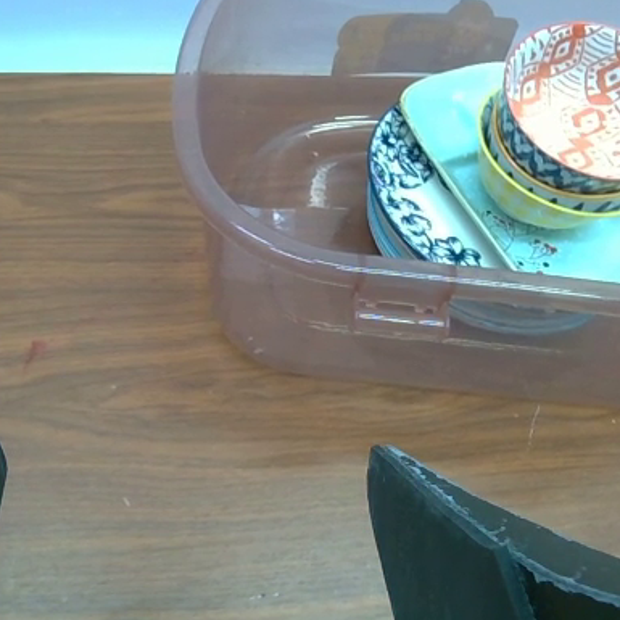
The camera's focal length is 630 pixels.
> To push the yellow bowl near (x=509, y=195) off the nearer of the photo's left and right edges, which side of it do I poke, left or right?
left
> Before grasping, the arm should get the orange-patterned bowl near (x=599, y=111) into the image centre. Should the camera yaw right or left?
right
> Seen through the front of a slide of this image, which side holds the orange-patterned bowl near (x=599, y=111), left or right?
right
